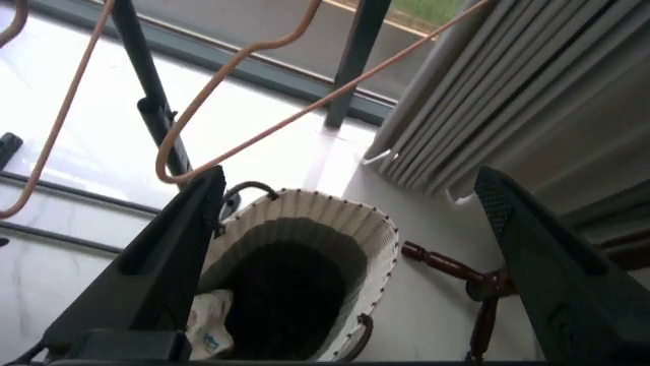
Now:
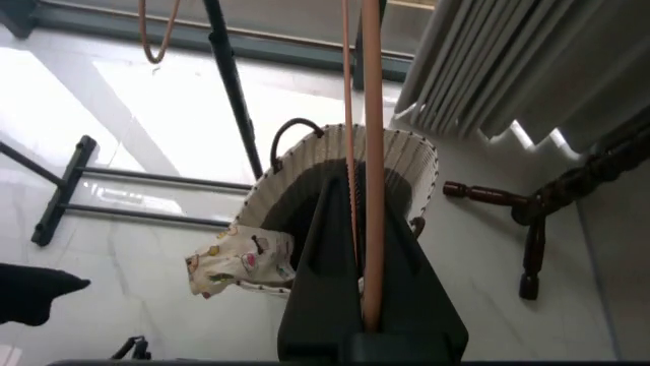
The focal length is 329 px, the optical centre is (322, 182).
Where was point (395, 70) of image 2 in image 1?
[372, 113]
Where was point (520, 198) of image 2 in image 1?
[476, 274]
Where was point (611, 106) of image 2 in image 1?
[575, 190]
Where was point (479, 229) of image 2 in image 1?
[432, 295]
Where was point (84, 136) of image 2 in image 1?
[8, 134]
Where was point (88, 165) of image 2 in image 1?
[7, 169]
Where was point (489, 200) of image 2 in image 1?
[445, 270]
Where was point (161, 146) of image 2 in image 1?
[101, 158]
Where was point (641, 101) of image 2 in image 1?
[602, 192]
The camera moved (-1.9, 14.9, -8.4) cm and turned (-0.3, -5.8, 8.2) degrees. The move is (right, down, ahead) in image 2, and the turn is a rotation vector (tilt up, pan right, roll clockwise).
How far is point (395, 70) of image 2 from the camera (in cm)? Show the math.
Match in image 1: (372, 113)
Lens distortion: small
Corrected for the turn = (372, 113) rotated by (0.3, 5.8, -8.2) degrees = (396, 101)
Shift in y = 101 - 70 = 31 px
Pixels from centre = 101 - 182 = -81 px
Depth = (focal length * move down - pixels from centre * move ahead) / shift = (329 * 14.9 - (-81) * (-8.4)) / 31 = (4902.1 - 680.4) / 31 = 4221.7 / 31 = 136.2 cm
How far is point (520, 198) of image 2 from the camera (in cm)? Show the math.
Match in image 1: (476, 274)
Lens distortion: small
Corrected for the turn = (476, 274) rotated by (0.3, 5.8, -8.2) degrees = (531, 251)
Shift in y = 251 - 198 = 53 px
Pixels from centre = 251 - 182 = 69 px
Depth = (focal length * move down - pixels from centre * move ahead) / shift = (329 * 14.9 - 69 * (-8.4)) / 53 = (4902.1 - (-579.6)) / 53 = 5481.7 / 53 = 103.4 cm
